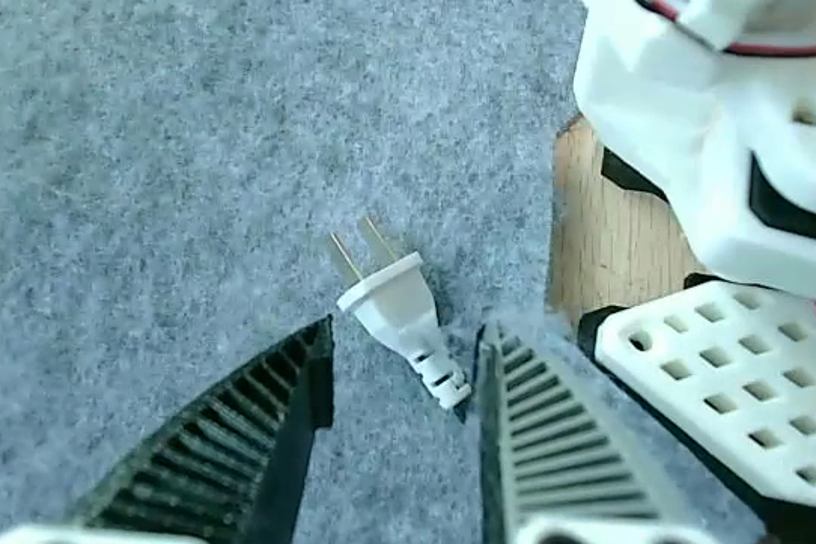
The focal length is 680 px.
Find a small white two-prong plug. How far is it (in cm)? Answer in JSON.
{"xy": [395, 308], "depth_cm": 16.6}
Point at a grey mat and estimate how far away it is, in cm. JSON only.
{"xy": [119, 106], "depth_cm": 21.8}
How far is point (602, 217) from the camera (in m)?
0.184
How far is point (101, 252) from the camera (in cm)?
20.2
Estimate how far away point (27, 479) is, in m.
0.184
